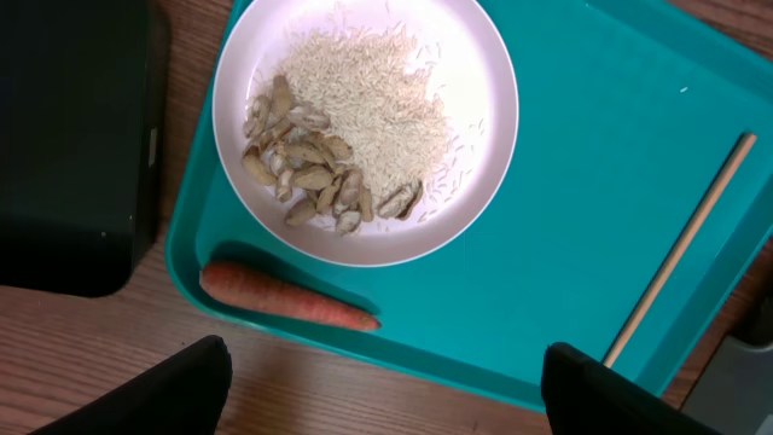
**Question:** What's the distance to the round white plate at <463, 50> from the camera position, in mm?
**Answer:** 245

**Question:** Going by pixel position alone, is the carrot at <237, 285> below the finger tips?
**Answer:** no

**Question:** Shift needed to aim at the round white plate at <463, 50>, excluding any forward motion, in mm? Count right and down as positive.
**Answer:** 48, -59

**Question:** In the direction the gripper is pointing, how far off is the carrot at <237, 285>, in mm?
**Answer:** 139

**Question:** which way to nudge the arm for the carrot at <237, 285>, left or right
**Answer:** left

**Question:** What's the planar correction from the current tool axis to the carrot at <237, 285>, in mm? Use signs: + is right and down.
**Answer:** -98, 80

